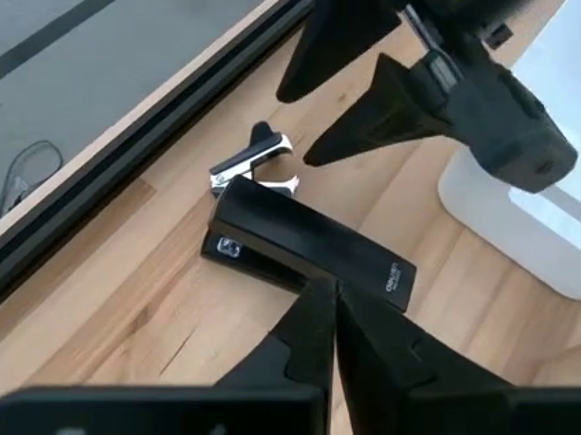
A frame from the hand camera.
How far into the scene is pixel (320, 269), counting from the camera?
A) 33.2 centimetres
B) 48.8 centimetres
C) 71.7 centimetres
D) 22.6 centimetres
D
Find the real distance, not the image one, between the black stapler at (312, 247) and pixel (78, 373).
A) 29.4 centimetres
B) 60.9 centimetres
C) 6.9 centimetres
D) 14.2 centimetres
D
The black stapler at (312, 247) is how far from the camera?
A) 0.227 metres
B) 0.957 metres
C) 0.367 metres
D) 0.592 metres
A
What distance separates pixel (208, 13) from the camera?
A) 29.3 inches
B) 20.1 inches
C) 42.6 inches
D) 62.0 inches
D
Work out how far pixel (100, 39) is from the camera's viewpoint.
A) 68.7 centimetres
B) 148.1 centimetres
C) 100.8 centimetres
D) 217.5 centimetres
B
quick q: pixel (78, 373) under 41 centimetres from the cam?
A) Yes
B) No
A
